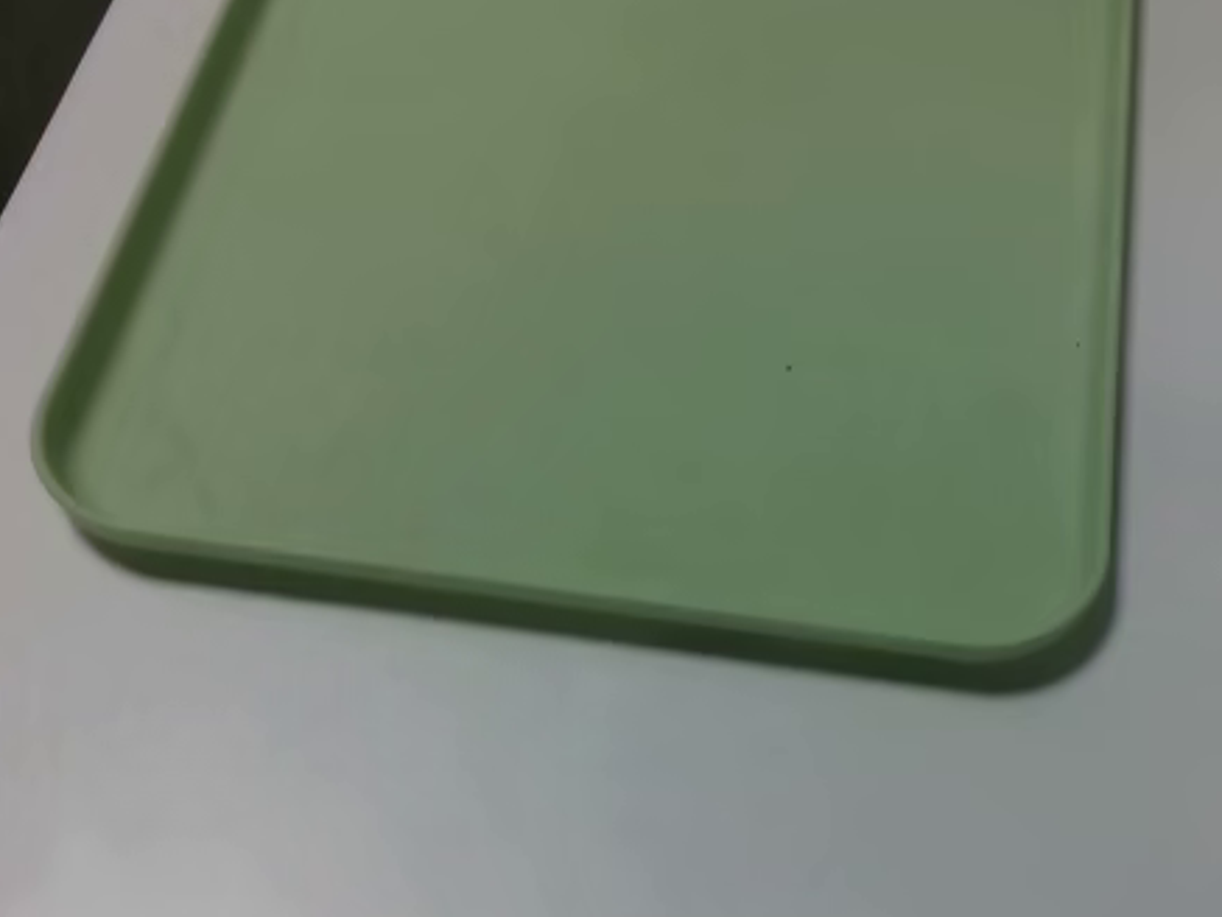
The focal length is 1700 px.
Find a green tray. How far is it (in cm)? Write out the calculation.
Location: (655, 280)
Opposite edges: (103, 283), (1123, 331)
Apparent span = sqrt((1123 - 103)^2 + (331 - 283)^2) = 1021 px
True span ≈ 26.9 cm
Distance = focal length * true span / apparent span = 1700 * 26.9 / 1021 = 44.8 cm
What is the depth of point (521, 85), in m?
0.503
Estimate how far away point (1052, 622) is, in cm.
40.4
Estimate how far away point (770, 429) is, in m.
0.440
